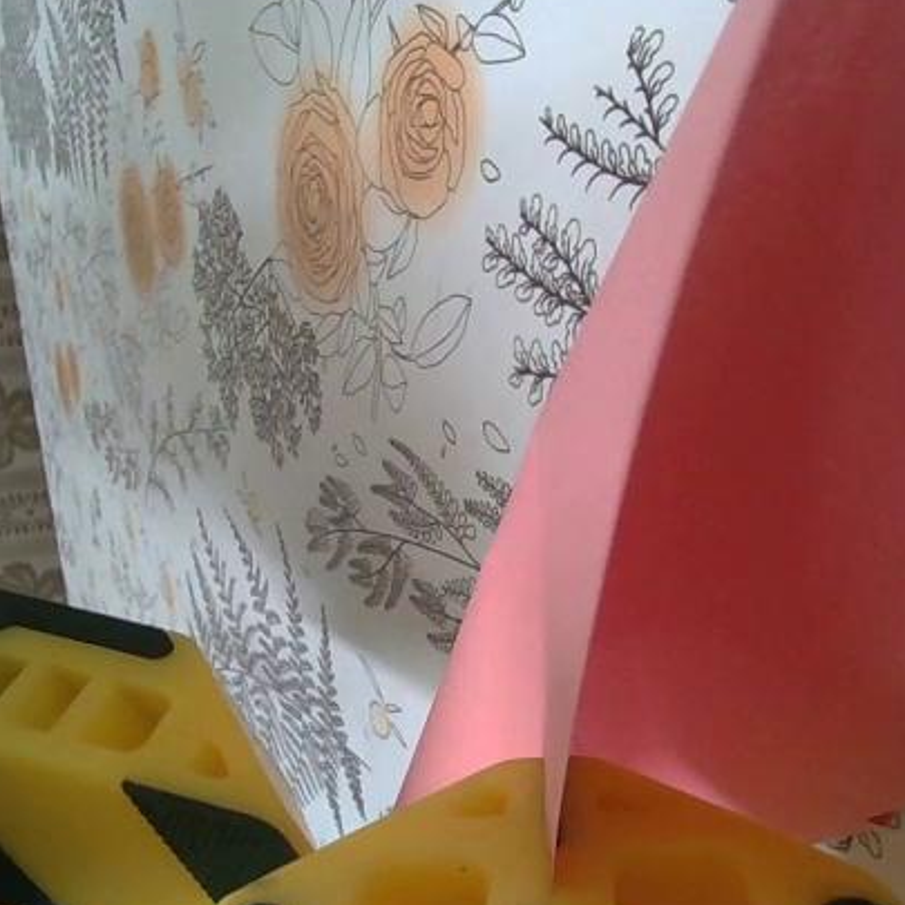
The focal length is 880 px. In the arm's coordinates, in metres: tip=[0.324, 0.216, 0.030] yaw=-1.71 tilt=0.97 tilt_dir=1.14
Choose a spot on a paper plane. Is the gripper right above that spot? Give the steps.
Paper plane: at (894, 383)
Where the gripper would land: (629, 770)
Offset right in the picture ~ 0.028 m
Offset up in the picture ~ 0.045 m
Picture right, in the arm's axes = (cos(yaw), sin(yaw)) = (cos(-1.71), sin(-1.71)) = (-0.139, -0.990)
Picture up, in the arm's axes = (-sin(yaw), cos(yaw)) = (0.990, -0.139)
Move = offset right * picture right + offset up * picture up = 0.028 * (-0.139, -0.990) + 0.045 * (0.990, -0.139) = (0.041, -0.034) m
Target = tip + move = (0.324, 0.216) + (0.041, -0.034) = (0.365, 0.182) m
Length of the move = sqrt(0.041**2 + (-0.034)**2) = 0.053 m
Lined up (within 0.02 m)? 0.053 >= 0.02, so no
